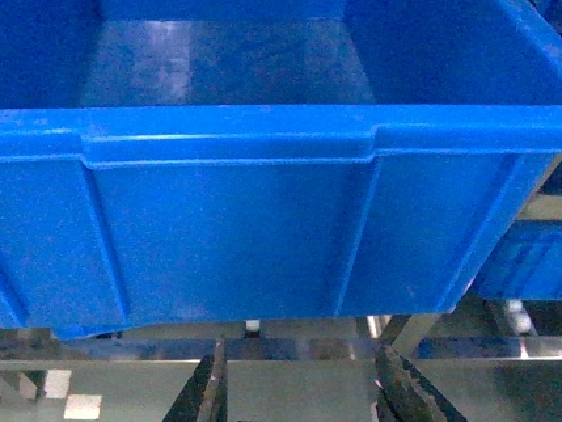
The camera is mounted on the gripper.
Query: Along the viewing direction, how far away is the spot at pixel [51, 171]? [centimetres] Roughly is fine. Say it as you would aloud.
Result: twenty-three centimetres
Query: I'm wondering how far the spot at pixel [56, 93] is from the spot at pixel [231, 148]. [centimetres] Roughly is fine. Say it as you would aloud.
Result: thirty-four centimetres
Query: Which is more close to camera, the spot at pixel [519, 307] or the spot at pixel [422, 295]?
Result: the spot at pixel [422, 295]
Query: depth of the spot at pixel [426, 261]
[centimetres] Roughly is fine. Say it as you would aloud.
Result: thirty-one centimetres
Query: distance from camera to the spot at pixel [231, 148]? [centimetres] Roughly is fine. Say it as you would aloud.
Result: twenty-two centimetres
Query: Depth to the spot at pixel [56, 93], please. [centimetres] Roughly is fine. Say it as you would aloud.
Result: forty-nine centimetres
